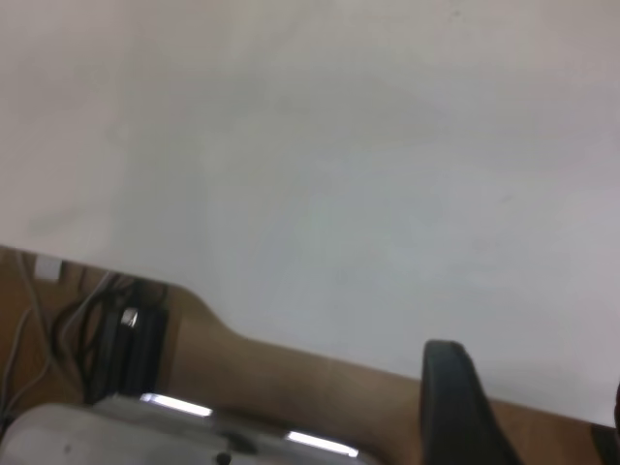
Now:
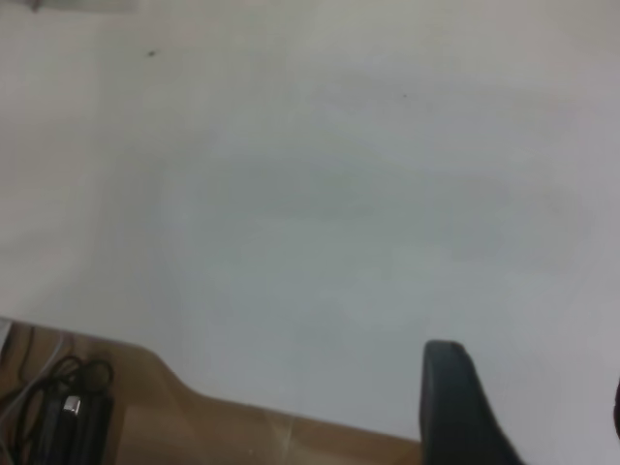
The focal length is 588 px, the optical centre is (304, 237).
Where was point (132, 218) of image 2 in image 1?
[168, 155]
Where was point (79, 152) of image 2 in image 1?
[114, 85]
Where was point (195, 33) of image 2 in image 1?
out of view
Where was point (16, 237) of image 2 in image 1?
[56, 175]
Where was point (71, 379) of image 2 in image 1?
[127, 293]
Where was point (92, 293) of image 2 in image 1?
[132, 232]
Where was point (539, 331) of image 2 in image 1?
[594, 280]
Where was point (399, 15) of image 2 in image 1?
out of view
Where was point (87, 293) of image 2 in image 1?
[127, 232]
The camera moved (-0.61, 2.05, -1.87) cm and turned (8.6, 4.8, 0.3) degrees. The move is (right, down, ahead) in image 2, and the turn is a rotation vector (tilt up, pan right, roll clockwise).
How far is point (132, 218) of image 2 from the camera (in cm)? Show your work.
Same point in image 1: (168, 155)
Lens distortion: small
Corrected for the turn = (168, 155) rotated by (-8.6, -4.8, -0.3) degrees = (116, 244)
Disparity in y = 244 - 218 = 26 px
Pixels from centre = 244 - 237 = 7 px
Depth = (focal length × move down - pixels from centre × move ahead) / disparity = (588 × 2.05 - 7 × (-1.87)) / 26 = (1205.4 - (-13.09)) / 26 = 1218.49 / 26 = 46.9 cm
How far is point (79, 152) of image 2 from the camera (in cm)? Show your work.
Same point in image 1: (114, 85)
Lens distortion: small
Corrected for the turn = (114, 85) rotated by (-8.6, -4.8, -0.3) degrees = (63, 174)
Disparity in y = 174 - 152 = 22 px
Pixels from centre = 174 - 237 = -63 px
Depth = (focal length × move down - pixels from centre × move ahead) / disparity = (588 × 2.05 - (-63) × (-1.87)) / 22 = (1205.4 - 117.81) / 22 = 1087.59 / 22 = 49.4 cm
